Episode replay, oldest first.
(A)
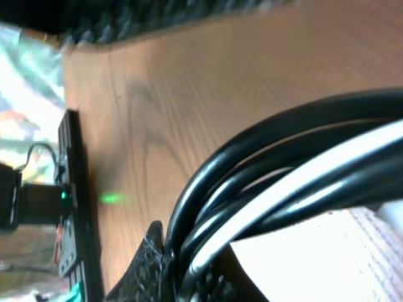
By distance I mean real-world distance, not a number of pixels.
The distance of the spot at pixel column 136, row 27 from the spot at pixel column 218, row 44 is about 7 inches.
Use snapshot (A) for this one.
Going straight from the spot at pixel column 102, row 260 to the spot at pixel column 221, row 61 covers 11 inches.
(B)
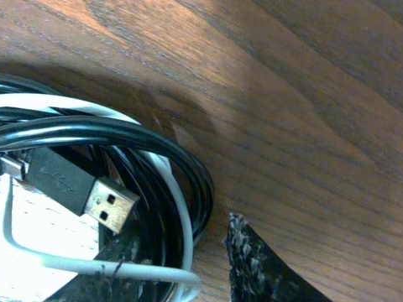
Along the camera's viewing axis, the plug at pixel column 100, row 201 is 3 inches out.
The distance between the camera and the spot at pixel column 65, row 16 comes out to 3 inches.
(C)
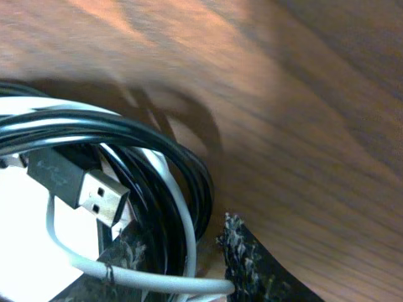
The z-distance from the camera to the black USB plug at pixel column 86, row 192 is 3 inches.
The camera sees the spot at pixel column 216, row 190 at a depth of 4 inches.
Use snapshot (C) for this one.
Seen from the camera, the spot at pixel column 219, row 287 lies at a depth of 3 inches.
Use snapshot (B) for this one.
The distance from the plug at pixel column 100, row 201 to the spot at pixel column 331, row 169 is 3 inches.
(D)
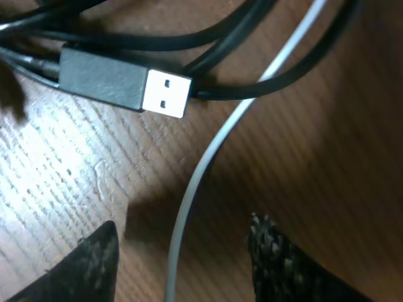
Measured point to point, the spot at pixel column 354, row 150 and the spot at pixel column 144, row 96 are 3 inches apart.
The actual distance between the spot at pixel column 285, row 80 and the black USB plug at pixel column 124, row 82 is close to 2 inches.
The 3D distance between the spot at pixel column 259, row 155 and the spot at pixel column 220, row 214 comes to 1 inch.
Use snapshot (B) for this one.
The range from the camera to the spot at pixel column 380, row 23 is 4 inches.
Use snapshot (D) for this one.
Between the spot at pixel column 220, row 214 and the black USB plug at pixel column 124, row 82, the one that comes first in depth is the black USB plug at pixel column 124, row 82.
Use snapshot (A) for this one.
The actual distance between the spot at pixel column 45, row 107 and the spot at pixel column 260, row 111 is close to 37 inches.
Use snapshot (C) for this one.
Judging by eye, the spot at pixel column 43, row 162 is 3 inches from the camera.
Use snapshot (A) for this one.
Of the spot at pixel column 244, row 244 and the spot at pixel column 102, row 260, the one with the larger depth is the spot at pixel column 102, row 260.
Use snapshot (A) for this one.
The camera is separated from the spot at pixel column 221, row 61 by 9 inches.
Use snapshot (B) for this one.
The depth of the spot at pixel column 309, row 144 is 4 inches.
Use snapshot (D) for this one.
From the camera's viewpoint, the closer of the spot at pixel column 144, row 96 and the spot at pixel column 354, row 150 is the spot at pixel column 144, row 96.
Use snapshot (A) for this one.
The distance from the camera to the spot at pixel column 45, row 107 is 36 inches.
